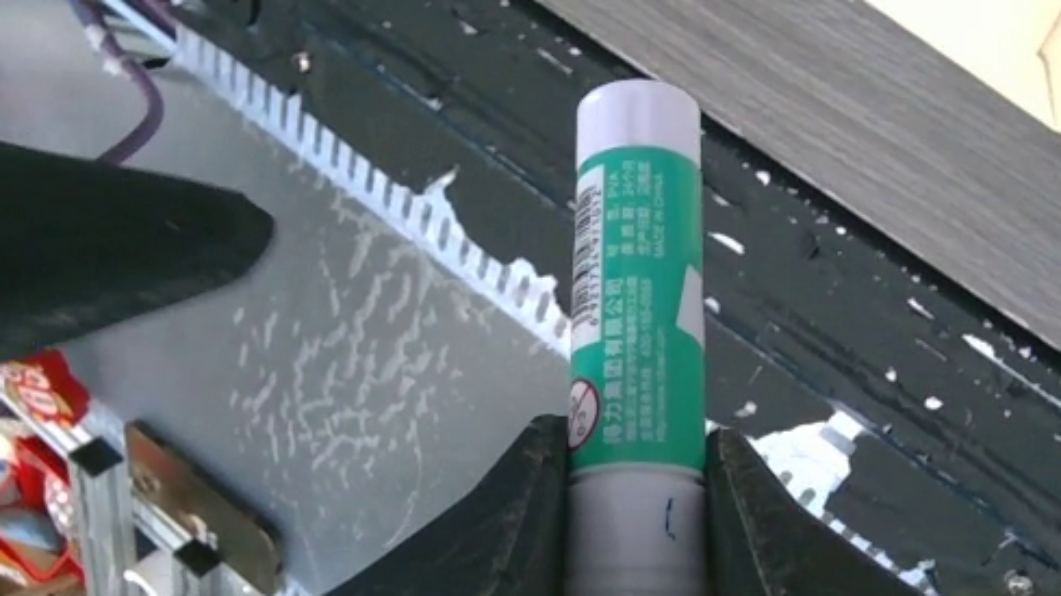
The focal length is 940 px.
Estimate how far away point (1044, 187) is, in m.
0.267
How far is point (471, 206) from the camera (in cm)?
38.8
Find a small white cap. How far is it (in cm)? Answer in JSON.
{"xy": [632, 503], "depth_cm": 11.9}
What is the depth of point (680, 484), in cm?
12.1
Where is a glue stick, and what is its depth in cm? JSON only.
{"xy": [638, 317], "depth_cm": 12.7}
